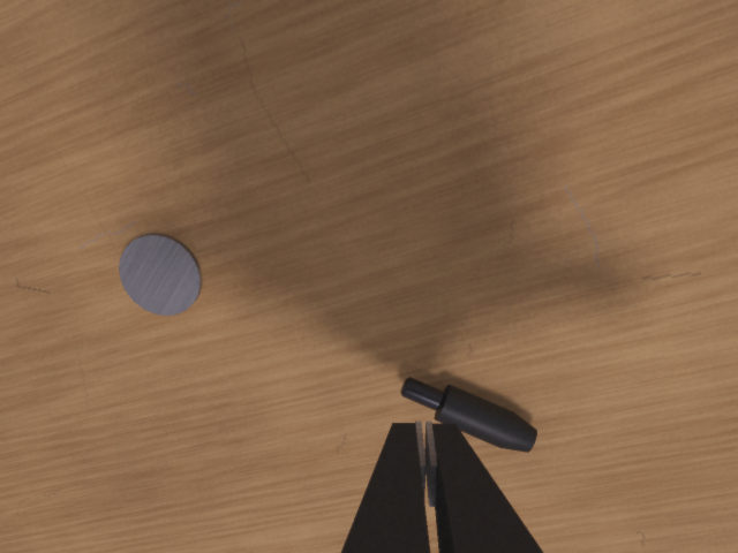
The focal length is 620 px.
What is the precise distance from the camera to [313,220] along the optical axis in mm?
156

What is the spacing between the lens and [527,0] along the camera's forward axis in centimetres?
13.2

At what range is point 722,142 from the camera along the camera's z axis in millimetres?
135

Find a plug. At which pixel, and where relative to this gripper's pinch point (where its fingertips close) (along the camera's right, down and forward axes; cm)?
[473, 415], offset (1.4, -0.2, 1.5)

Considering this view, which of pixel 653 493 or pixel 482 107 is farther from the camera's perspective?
pixel 653 493

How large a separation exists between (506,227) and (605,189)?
0.078 feet

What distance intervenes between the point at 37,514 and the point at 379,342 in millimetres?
136

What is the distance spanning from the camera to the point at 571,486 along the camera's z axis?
0.559 feet

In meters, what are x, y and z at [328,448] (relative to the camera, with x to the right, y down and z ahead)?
(-0.012, 0.050, 0.179)

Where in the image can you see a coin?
(160, 274)

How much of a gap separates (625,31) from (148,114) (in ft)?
0.366

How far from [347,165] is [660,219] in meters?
0.074

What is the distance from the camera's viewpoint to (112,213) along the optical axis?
0.165m

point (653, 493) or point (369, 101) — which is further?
point (653, 493)

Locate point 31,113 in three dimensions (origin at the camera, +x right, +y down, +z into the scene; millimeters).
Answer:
(-86, -42, 159)

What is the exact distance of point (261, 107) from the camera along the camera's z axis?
14.9cm

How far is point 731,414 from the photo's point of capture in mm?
156

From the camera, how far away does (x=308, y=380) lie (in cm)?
17.3

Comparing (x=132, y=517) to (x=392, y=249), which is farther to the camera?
(x=132, y=517)
